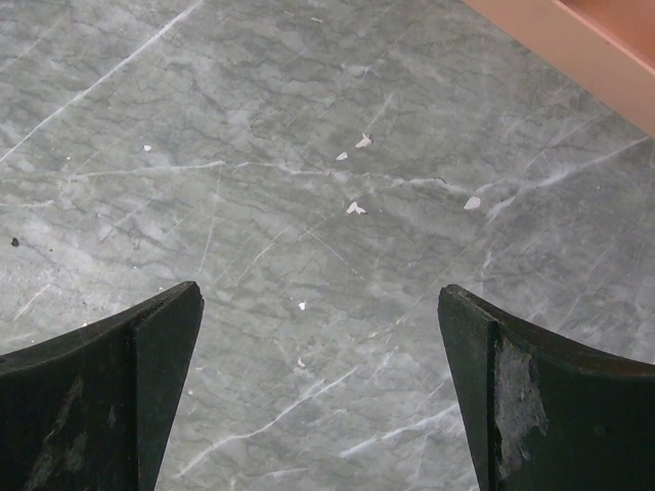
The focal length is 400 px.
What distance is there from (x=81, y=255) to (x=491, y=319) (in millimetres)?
239

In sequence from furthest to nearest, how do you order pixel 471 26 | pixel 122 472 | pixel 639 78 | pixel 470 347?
pixel 471 26, pixel 639 78, pixel 470 347, pixel 122 472

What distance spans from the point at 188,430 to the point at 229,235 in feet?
0.407

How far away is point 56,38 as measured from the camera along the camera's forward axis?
23.8 centimetres

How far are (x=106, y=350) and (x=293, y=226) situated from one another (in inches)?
6.55

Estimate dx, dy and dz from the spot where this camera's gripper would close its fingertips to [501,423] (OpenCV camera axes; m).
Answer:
(0.044, 0.028, -0.052)

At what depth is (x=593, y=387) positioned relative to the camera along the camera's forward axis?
0.065 meters

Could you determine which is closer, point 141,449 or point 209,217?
point 141,449

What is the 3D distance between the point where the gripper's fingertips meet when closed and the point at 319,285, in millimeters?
99

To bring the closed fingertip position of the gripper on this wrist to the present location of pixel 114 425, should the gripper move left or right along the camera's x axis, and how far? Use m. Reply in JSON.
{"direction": "left", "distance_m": 0.046}

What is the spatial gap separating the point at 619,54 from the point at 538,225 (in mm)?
100

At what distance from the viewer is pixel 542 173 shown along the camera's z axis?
0.250 meters

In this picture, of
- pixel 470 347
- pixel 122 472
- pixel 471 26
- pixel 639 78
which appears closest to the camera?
pixel 122 472

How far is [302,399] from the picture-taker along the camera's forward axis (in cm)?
25.0

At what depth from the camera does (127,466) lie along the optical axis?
0.094 meters

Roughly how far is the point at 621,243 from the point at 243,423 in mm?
265

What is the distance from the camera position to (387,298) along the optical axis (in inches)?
9.84

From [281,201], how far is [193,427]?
0.151m

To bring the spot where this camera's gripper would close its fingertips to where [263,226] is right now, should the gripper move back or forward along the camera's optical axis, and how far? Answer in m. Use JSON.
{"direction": "forward", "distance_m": 0.096}

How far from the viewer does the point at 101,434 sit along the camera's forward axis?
3.27 inches

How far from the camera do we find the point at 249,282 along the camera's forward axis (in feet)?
0.809

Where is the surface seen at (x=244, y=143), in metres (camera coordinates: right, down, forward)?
(-0.055, -0.060, 0.244)

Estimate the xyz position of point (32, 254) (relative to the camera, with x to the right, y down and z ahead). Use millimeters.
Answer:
(-184, 7, 242)

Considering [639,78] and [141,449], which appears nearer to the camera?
[141,449]

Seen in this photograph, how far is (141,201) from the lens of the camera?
24.3 cm

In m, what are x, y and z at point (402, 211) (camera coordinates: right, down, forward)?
(0.042, -0.019, 0.248)
